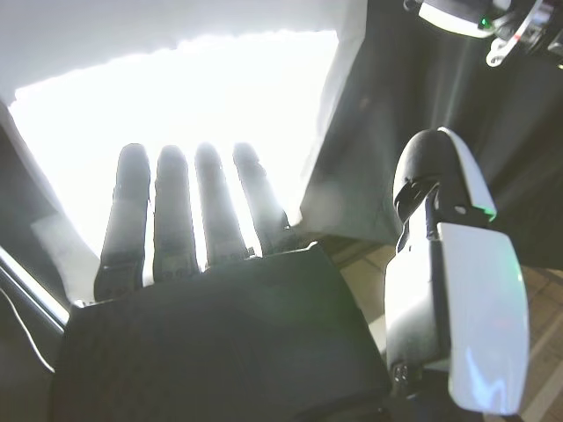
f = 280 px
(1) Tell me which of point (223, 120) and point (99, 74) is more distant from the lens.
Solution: Point (223, 120).
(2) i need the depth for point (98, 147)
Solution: 0.303 metres.
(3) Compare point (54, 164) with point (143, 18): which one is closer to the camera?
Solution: Point (143, 18).
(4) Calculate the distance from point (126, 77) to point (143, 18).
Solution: 0.058 metres.
